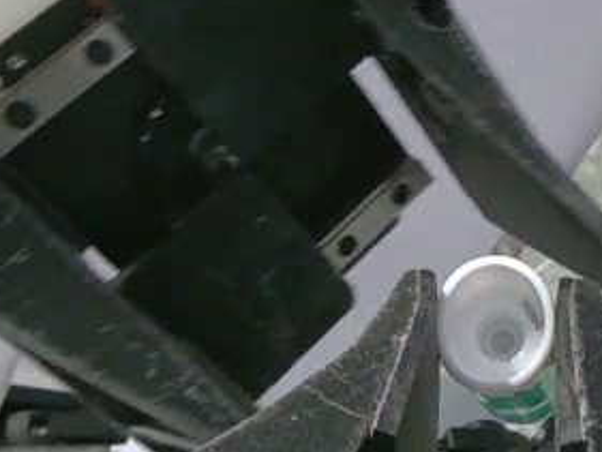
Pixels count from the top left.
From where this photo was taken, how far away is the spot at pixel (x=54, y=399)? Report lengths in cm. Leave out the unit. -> 54.5
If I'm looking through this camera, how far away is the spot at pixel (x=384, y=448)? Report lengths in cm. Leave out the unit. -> 8.3
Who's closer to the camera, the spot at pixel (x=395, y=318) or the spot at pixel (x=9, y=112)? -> spot at pixel (x=395, y=318)
